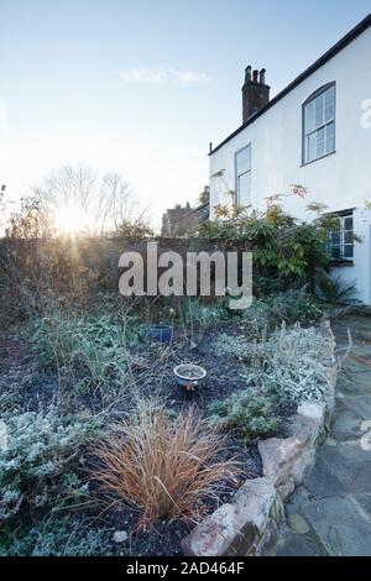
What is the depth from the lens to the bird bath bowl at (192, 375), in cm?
242.8
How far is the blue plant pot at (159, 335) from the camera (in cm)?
361.1
